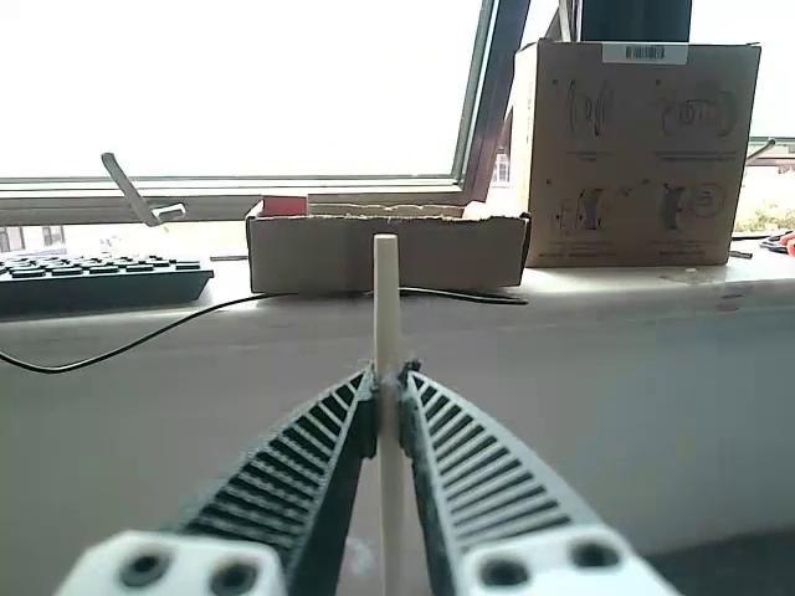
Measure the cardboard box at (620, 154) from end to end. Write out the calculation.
Real size ≈ 19.7 cm
Opposite edges: (508, 152), (746, 157)
Size in pixels = √((746 − 508)² + (157 − 152)²) = 238 px
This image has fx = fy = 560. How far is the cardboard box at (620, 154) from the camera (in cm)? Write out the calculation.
Depth = focal length × real size / size in pixels = 560 × 19.7 / 238 = 46.4 cm
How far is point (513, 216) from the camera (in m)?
0.372
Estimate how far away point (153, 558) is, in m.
0.075
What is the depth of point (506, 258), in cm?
38.1
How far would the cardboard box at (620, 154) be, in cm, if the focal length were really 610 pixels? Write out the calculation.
Depth = focal length × real size / size in pixels = 610 × 19.7 / 238 = 50.5 cm
